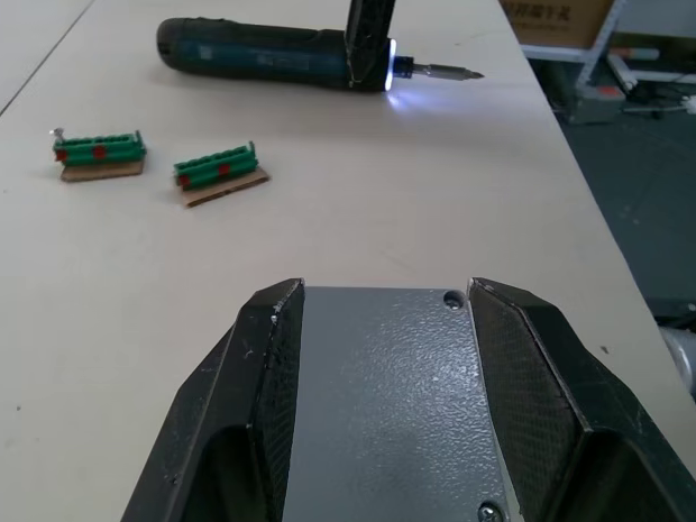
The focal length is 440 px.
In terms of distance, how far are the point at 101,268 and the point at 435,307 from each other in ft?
0.55

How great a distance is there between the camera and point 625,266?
246 millimetres

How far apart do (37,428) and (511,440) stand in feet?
0.60

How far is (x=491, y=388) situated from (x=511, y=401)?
1.1 cm

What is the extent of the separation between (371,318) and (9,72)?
34.9 cm

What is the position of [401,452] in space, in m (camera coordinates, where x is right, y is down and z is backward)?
(0.015, 0.053, -0.123)

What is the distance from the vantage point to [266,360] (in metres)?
0.07

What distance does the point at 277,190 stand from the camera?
0.26m

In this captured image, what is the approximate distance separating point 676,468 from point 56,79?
40.2cm

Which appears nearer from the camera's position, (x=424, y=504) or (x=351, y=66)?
(x=424, y=504)

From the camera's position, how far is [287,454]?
73 mm

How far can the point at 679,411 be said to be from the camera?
0.646ft

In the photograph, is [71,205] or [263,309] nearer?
[263,309]

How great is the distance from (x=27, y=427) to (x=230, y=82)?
25.4 cm

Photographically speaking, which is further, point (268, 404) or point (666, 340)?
point (666, 340)

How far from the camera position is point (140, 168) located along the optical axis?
0.26 meters

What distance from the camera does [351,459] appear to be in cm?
12.1

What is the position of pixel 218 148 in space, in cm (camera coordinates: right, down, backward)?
(-8.3, -7.2, -28.0)

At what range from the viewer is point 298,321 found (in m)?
0.09

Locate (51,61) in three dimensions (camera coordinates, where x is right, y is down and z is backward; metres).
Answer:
(-0.231, -0.155, -0.334)

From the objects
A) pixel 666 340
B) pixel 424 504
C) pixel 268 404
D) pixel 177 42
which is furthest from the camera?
pixel 177 42

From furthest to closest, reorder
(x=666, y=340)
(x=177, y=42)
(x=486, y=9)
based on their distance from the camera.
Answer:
(x=486, y=9) > (x=177, y=42) > (x=666, y=340)

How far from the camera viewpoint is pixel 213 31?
11.93 inches
